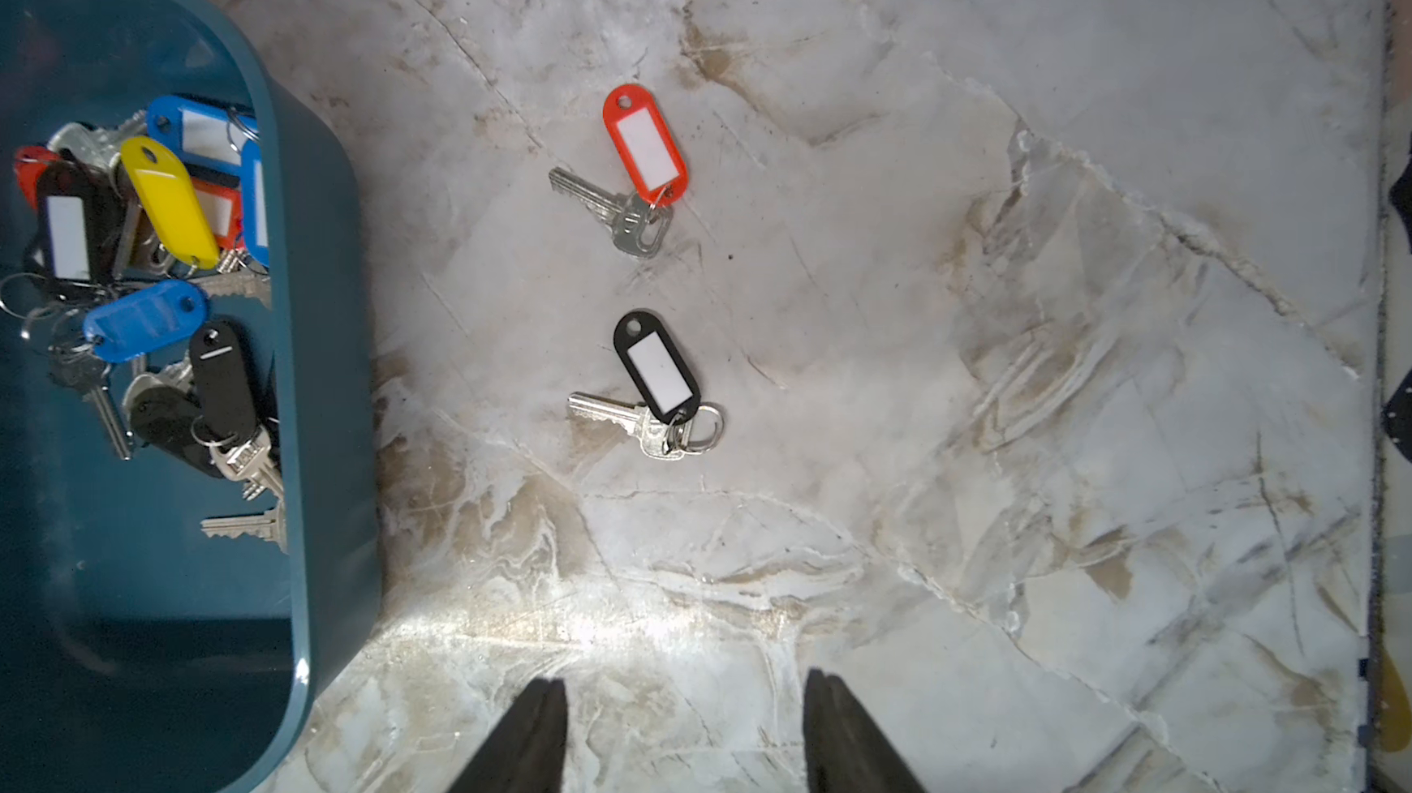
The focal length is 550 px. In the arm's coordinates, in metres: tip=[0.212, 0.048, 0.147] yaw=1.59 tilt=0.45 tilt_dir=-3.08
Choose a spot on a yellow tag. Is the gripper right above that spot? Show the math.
Yellow tag: at (160, 179)
Spot straight below the gripper: (697, 519)
Gap right in the picture ≈ -0.202 m
Gap up in the picture ≈ 0.123 m
Picture right, in the arm's axes = (cos(yaw), sin(yaw)) = (cos(1.59), sin(1.59)) = (-0.019, 1.000)
Picture up, in the arm's axes = (-sin(yaw), cos(yaw)) = (-1.000, -0.019)
Move = gap right * picture right + gap up * picture up = -0.202 * (-0.019, 1.000) + 0.123 * (-1.000, -0.019) = (-0.119, -0.204) m
Goal = tip + move = (0.212, 0.048) + (-0.119, -0.204) = (0.093, -0.156) m
Length of the move = sqrt((-0.119)^2 + (-0.204)^2) = 0.236 m
Lined up (within 0.02 m)? 0.236 >= 0.02, so no
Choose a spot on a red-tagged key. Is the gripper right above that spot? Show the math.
Red-tagged key: at (630, 115)
Spot straight below the gripper: (697, 519)
Gap right in the picture ≈ -0.029 m
Gap up in the picture ≈ 0.156 m
Picture right, in the arm's axes = (cos(yaw), sin(yaw)) = (cos(1.59), sin(1.59)) = (-0.019, 1.000)
Picture up, in the arm's axes = (-sin(yaw), cos(yaw)) = (-1.000, -0.019)
Move = gap right * picture right + gap up * picture up = -0.029 * (-0.019, 1.000) + 0.156 * (-1.000, -0.019) = (-0.155, -0.032) m
Goal = tip + move = (0.212, 0.048) + (-0.155, -0.032) = (0.057, 0.016) m
Length of the move = sqrt((-0.155)^2 + (-0.032)^2) = 0.158 m
Lined up (within 0.02 m)? 0.158 >= 0.02, so no
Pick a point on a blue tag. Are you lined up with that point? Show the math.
Blue tag: at (155, 318)
Spot straight below the gripper: (697, 519)
Gap right in the picture ≈ -0.222 m
Gap up in the picture ≈ 0.076 m
Picture right, in the arm's axes = (cos(yaw), sin(yaw)) = (cos(1.59), sin(1.59)) = (-0.019, 1.000)
Picture up, in the arm's axes = (-sin(yaw), cos(yaw)) = (-1.000, -0.019)
Move = gap right * picture right + gap up * picture up = -0.222 * (-0.019, 1.000) + 0.076 * (-1.000, -0.019) = (-0.072, -0.223) m
Goal = tip + move = (0.212, 0.048) + (-0.072, -0.223) = (0.140, -0.175) m
Length of the move = sqrt((-0.072)^2 + (-0.223)^2) = 0.234 m
Lined up (within 0.02 m)? 0.234 >= 0.02, so no
